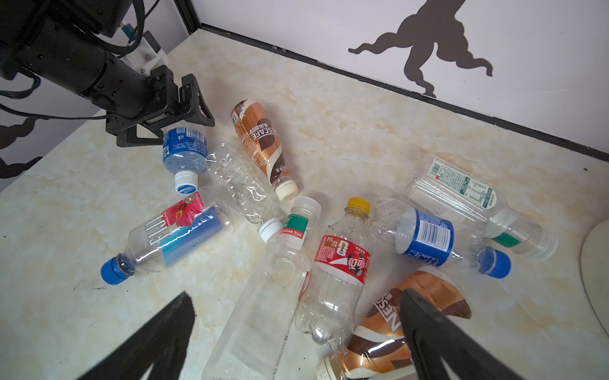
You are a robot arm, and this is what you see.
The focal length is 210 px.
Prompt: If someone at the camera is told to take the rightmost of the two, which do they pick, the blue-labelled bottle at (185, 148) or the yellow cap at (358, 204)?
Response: the yellow cap

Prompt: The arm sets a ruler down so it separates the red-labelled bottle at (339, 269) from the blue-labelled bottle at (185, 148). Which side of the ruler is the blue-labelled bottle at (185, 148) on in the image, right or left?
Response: left

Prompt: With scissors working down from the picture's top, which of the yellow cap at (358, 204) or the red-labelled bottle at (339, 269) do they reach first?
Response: the yellow cap

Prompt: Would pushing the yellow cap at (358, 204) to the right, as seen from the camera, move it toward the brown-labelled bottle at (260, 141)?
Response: no

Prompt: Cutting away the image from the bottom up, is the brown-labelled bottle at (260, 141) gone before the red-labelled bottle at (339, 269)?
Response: no

